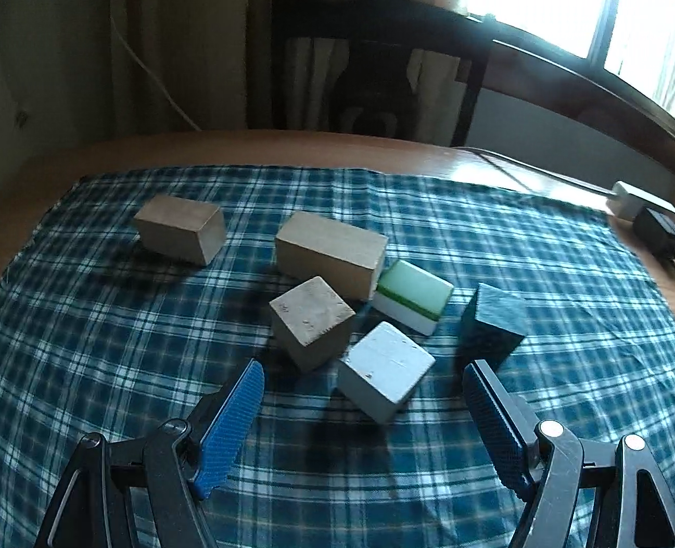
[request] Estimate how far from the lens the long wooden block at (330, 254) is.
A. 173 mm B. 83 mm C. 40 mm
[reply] A
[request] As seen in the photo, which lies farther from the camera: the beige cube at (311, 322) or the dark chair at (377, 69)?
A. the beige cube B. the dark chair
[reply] B
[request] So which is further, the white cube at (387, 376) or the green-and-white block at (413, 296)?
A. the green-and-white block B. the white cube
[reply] A
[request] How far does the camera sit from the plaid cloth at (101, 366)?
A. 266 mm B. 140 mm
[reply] B
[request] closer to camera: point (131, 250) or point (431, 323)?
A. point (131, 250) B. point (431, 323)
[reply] B
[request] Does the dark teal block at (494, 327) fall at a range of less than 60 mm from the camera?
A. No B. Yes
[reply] A
